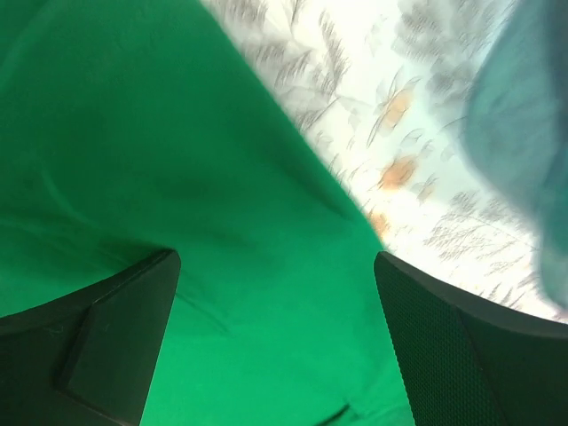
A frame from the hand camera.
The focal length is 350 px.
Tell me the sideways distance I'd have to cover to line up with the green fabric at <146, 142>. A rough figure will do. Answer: Left by 0.04 m.
